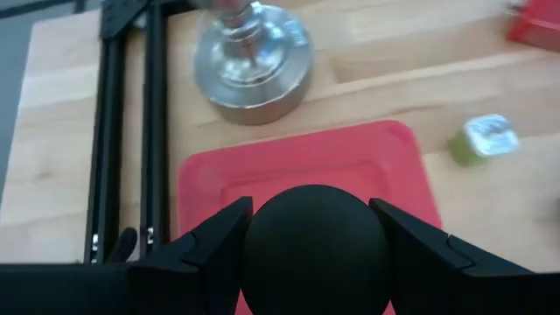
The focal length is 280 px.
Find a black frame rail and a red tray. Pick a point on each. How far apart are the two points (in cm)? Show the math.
Black frame rail: at (106, 184), depth ≈ 28.3 cm
Red tray: at (360, 158), depth ≈ 27.3 cm
Offset across the image ≈ 25.4 cm
Depth offset = 28.3 - 27.3 = 1.0 cm
Total distance = √(offset across the image² + depth offset²) = √(25.4² + 1.0²) = 25.4 cm
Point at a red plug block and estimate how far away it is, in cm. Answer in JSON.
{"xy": [535, 31], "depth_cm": 27.7}
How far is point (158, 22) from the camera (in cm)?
33.8
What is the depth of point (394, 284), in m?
0.08
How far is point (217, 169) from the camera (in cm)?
25.8
